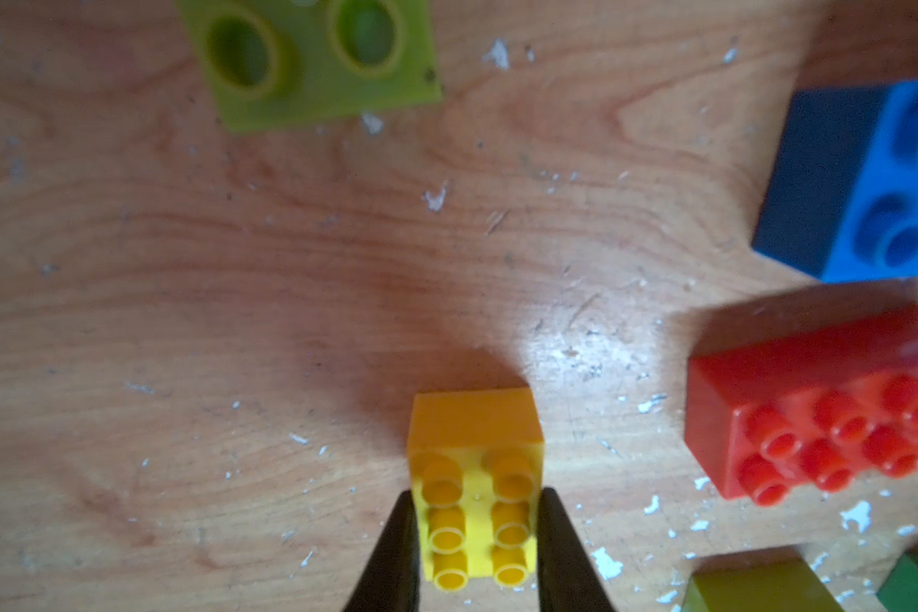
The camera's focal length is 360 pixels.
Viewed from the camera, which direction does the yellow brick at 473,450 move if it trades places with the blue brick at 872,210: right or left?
Right.
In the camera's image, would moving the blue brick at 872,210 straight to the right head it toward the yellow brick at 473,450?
No.
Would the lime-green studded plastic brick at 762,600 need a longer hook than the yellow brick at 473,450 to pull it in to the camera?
Yes.
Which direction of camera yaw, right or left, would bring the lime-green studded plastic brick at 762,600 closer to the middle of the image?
Right.
